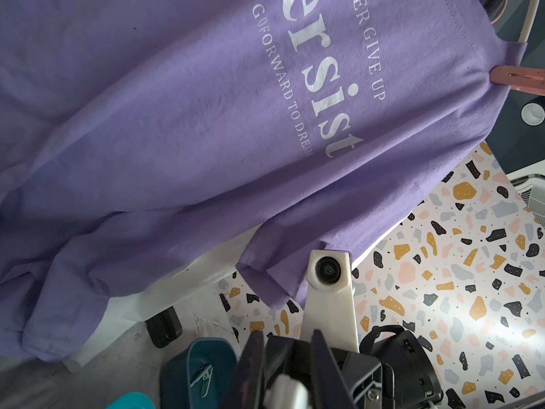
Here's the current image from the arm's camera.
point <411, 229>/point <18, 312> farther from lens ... point <411, 229>
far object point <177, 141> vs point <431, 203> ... point <431, 203>
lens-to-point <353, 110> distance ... 232mm
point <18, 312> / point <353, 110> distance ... 392mm
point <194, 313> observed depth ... 551mm
